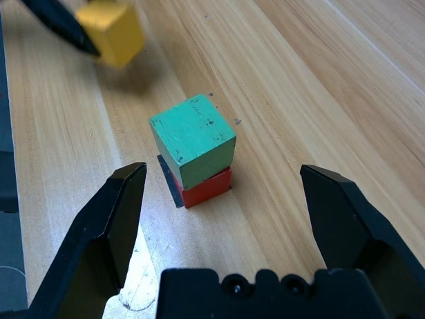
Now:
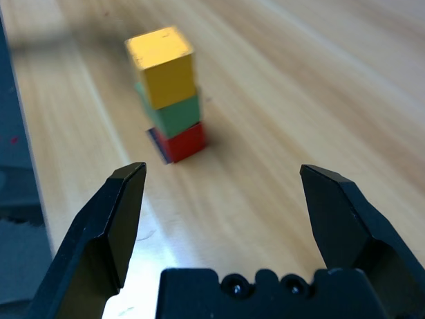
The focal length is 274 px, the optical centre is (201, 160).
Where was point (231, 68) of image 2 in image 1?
[267, 81]
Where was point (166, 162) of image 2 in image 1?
[179, 204]
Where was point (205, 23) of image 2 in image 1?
[239, 13]
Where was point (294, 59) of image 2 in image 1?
[344, 77]
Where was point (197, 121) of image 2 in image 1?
[226, 167]
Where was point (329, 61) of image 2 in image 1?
[388, 86]
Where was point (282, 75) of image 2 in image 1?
[328, 99]
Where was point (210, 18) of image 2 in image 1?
[245, 7]
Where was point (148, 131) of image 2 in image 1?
[159, 157]
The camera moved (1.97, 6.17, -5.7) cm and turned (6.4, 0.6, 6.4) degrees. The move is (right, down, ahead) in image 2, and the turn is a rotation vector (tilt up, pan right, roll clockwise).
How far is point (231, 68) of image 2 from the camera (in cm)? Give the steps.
Same point in image 1: (267, 81)
Lens distortion: small
With the camera's turn undone = (267, 81) rotated by (-6.4, -0.6, -6.4) degrees = (255, 107)
Disparity in y = 107 − 68 = 39 px
Pixels from centre = 107 − 160 = -53 px
Depth = (focal length × move down − pixels from centre × move ahead) ÷ disparity = (274 × 6.17 − (-53) × (-5.7)) ÷ 39 = (1690.58 − 302.1) ÷ 39 = 1388.48 ÷ 39 = 35.6 cm
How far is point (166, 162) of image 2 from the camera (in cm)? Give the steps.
Same point in image 1: (179, 204)
Lens distortion: small
With the camera's turn undone = (179, 204) rotated by (-6.4, -0.6, -6.4) degrees = (182, 239)
Disparity in y = 239 − 162 = 77 px
Pixels from centre = 239 − 160 = 79 px
Depth = (focal length × move down − pixels from centre × move ahead) ÷ disparity = (274 × 6.17 − 79 × (-5.7)) ÷ 77 = (1690.58 − (-450.3)) ÷ 77 = 2140.88 ÷ 77 = 27.8 cm
